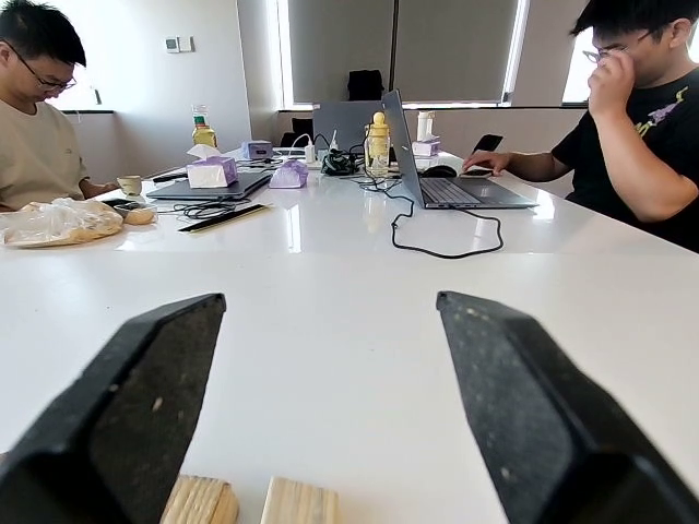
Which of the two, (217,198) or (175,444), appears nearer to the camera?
(175,444)

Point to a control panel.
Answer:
(178, 44)

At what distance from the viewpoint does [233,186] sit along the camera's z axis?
84.5 centimetres

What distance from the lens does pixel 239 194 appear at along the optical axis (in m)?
0.773

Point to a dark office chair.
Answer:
(365, 85)

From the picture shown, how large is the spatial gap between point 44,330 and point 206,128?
76.4cm

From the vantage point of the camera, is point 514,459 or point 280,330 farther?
point 280,330

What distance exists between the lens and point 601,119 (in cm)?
67.6

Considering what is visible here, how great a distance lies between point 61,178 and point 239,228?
84.7cm

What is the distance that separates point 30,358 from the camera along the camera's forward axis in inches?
11.03

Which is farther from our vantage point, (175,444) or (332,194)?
(332,194)

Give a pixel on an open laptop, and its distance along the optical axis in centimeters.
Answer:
[459,194], 77.7 centimeters

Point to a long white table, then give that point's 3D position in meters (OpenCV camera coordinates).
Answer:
(329, 306), at (-0.012, 0.026, 0.353)

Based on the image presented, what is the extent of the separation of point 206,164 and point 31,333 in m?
0.586

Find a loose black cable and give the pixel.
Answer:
(442,255)

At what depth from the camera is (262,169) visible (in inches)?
45.41

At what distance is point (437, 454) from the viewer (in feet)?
0.652

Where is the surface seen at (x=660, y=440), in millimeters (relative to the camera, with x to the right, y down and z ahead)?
(200, 99, 204)

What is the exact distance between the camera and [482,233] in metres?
0.566

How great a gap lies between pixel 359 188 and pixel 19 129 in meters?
0.966

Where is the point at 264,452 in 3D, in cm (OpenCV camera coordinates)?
(-4.6, 10.3, 20.1)

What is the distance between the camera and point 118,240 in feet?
1.793
